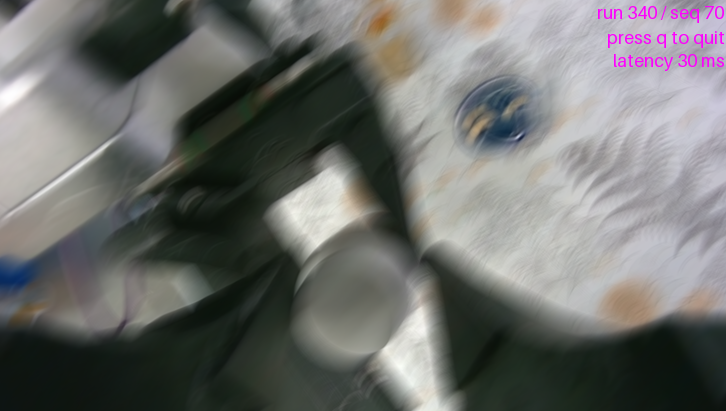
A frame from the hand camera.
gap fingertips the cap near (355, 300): 2.0 cm
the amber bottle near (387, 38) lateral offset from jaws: Right: 2.0 cm
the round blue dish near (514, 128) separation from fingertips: 29.9 cm
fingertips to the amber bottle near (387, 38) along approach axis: 27.0 cm
